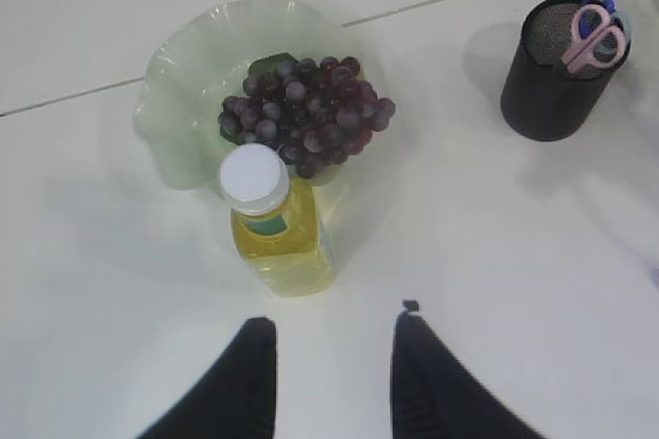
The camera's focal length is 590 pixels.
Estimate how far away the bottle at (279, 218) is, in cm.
41.2
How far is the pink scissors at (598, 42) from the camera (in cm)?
46.4
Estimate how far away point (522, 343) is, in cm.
48.8
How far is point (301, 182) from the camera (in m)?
0.419
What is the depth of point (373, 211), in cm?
54.7
